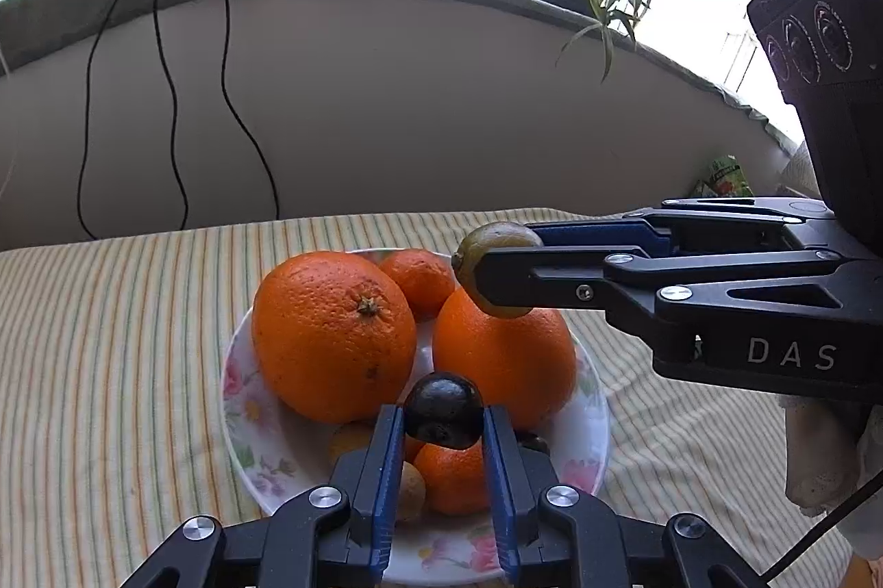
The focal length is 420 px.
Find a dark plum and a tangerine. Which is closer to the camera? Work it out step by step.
Dark plum: at (442, 416), depth ≈ 11.3 cm
Tangerine: at (418, 281), depth ≈ 19.6 cm
Depths: 11.3 < 19.6
Closer to the camera: dark plum
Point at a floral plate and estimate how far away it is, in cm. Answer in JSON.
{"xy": [246, 401], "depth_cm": 15.3}
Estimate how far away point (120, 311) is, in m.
0.190
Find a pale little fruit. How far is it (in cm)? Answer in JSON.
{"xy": [412, 493], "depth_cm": 13.5}
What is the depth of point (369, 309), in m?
0.152
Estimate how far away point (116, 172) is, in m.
0.309
